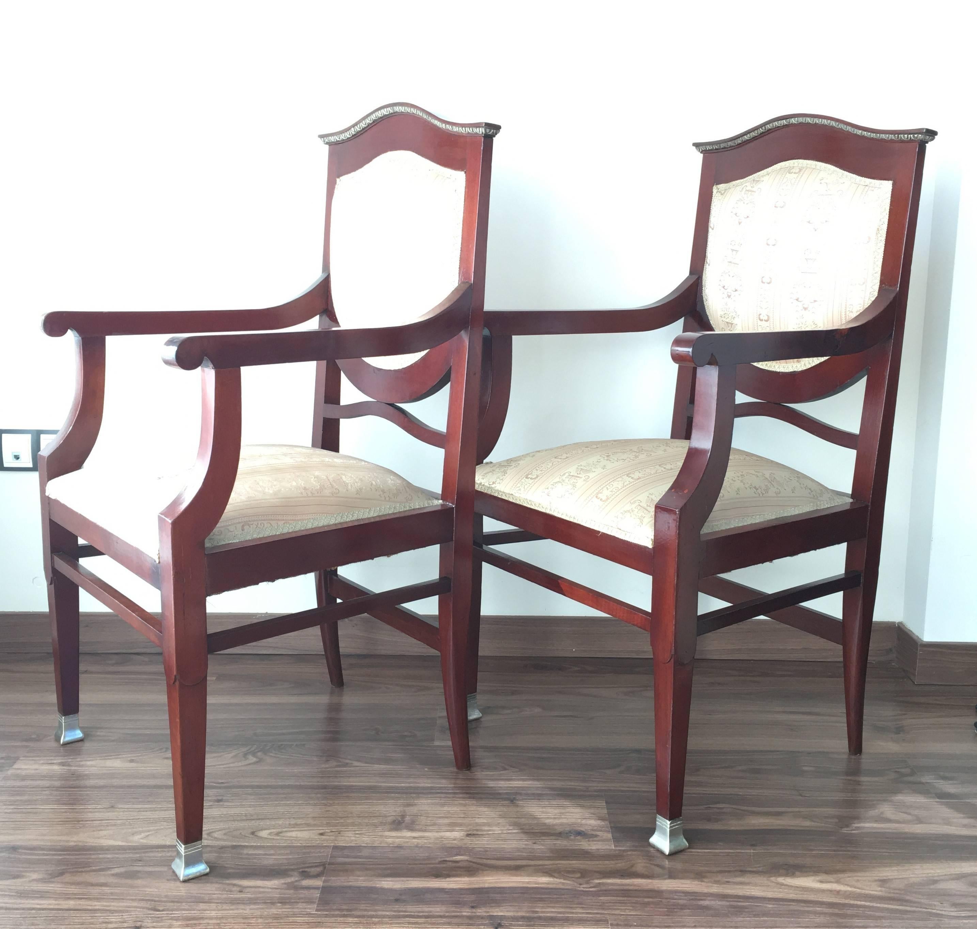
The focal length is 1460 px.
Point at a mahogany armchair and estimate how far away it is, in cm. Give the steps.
Pixel: (286, 485)
Endpoints: (63, 743), (480, 127)
Apparent size = sqrt((480 - 63)^2 + (743 - 127)^2) = 744 px
Real size ≈ 101.6 cm
Distance = focal length * real size / apparent size = 1460 * 101.6 / 744 = 199.4 cm
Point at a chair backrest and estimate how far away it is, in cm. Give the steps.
Pixel: (807, 266)
Endpoints: (804, 113), (857, 498)
Apparent size = sqrt((857 - 804)^2 + (498 - 113)^2) = 389 px
Real size ≈ 56.6 cm
Distance = focal length * real size / apparent size = 1460 * 56.6 / 389 = 212.4 cm
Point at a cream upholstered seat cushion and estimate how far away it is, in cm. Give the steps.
Pixel: (252, 501)
Endpoints: (53, 498), (437, 498)
Apparent size = 437 - 53 = 384 px
Real size ≈ 50.1 cm
Distance = focal length * real size / apparent size = 1460 * 50.1 / 384 = 190.5 cm
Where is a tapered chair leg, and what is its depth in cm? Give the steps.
Pixel: (188, 703)
Endpoints: (182, 562), (190, 879)
Apparent size = sqrt((190 - 182)^2 + (879 - 562)^2) = 317 px
Real size ≈ 39.2 cm
Distance = focal length * real size / apparent size = 1460 * 39.2 / 317 = 180.5 cm
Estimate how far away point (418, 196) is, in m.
2.074
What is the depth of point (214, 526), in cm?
178.2
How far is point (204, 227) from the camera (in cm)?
240.8
